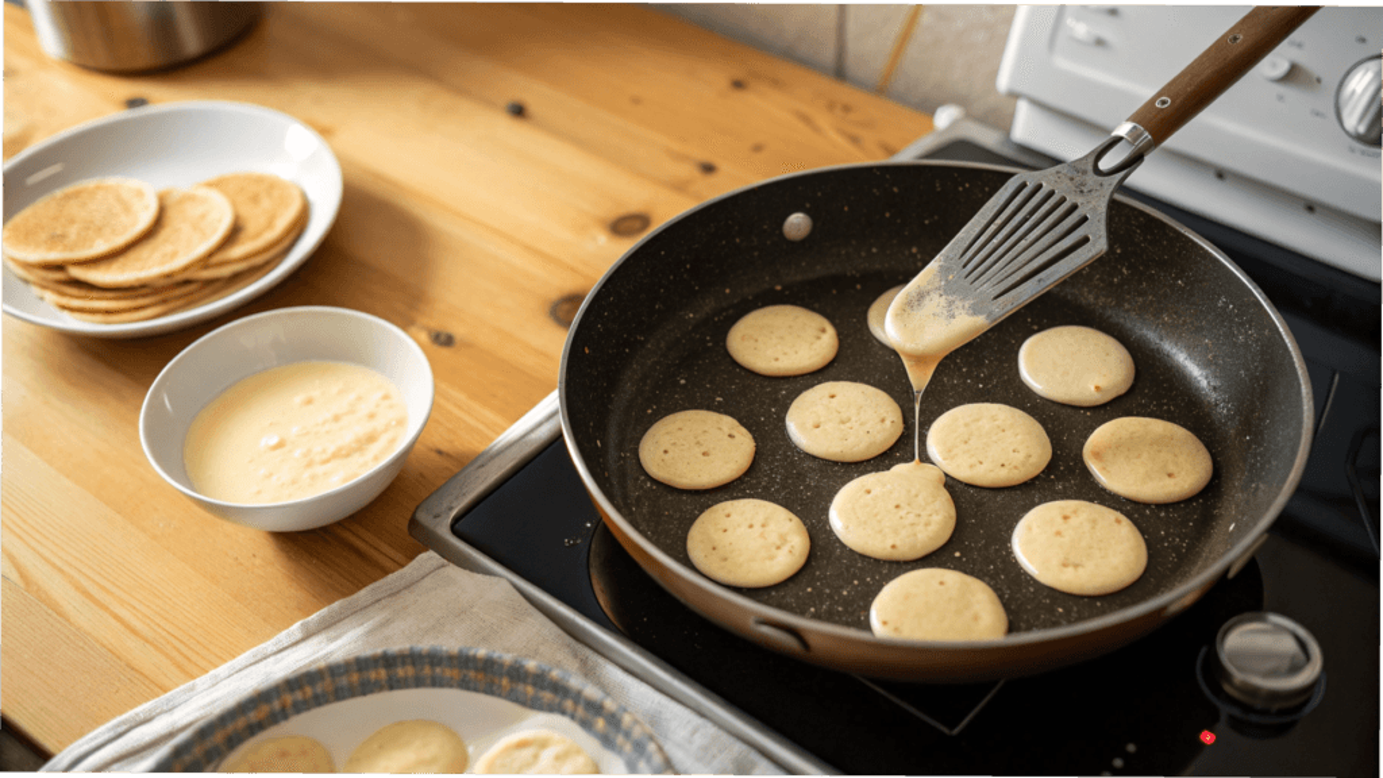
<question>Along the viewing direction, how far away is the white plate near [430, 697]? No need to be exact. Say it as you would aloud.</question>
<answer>eighteen inches</answer>
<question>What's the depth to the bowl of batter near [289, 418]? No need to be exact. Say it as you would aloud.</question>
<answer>twenty-two inches</answer>
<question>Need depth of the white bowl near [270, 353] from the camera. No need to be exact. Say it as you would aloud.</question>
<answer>twenty-three inches</answer>
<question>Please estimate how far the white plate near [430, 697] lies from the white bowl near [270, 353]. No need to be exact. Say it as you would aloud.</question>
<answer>eight inches</answer>
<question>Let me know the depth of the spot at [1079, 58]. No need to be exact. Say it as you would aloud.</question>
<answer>twenty-five inches</answer>
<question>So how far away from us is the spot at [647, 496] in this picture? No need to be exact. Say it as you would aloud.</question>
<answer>twenty-two inches</answer>
